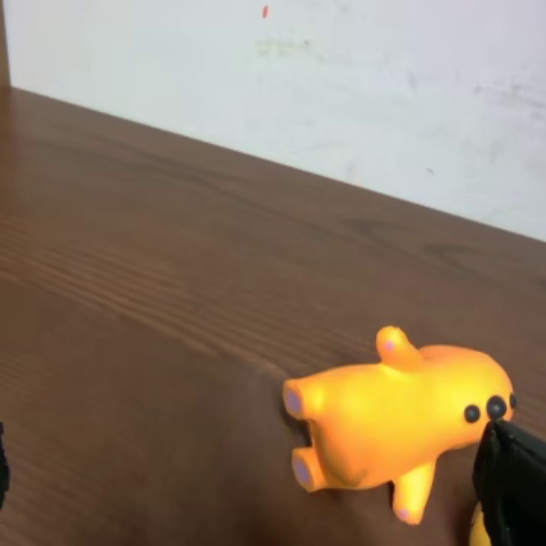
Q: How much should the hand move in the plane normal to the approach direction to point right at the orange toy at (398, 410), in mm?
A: 82 millimetres to the right, then 97 millimetres down.
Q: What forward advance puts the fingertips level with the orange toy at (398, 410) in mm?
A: 120 millimetres.
